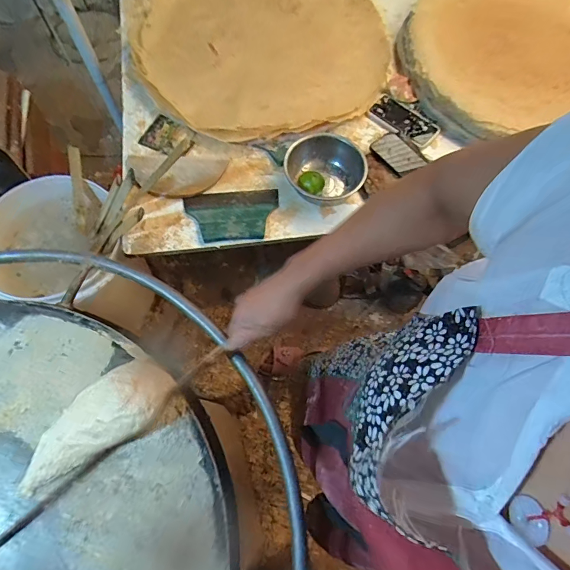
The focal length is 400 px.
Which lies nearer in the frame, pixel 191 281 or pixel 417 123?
pixel 417 123

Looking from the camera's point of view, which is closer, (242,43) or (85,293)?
(85,293)

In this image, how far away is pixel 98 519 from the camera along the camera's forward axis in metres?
0.451

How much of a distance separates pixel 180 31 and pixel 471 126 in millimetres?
752

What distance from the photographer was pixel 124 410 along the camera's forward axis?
0.447m

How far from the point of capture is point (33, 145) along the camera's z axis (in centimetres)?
133.5

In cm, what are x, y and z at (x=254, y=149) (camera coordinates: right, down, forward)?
(-6.8, -30.2, 88.3)

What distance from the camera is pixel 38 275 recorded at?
842mm

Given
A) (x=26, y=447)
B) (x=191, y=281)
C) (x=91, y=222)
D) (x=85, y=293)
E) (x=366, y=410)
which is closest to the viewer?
(x=366, y=410)

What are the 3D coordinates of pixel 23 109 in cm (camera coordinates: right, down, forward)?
(-81.1, -54.4, 122.6)

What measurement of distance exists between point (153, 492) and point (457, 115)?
935 millimetres

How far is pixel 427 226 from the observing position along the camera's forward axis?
43.8 centimetres

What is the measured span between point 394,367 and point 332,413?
0.297 metres

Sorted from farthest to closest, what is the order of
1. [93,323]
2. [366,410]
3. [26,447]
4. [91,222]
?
[91,222] > [93,323] > [26,447] > [366,410]

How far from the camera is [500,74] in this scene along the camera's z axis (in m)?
0.931

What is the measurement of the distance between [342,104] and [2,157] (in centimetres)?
89.6

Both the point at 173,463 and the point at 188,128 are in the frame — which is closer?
the point at 173,463

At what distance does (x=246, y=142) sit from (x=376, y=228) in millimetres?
522

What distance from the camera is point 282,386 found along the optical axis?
133.9 cm

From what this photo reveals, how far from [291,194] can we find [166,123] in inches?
13.38

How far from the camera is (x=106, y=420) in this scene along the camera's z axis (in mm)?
445

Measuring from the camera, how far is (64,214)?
2.901 ft

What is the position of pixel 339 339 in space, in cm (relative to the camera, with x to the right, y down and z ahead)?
(19.4, 19.4, 141.8)
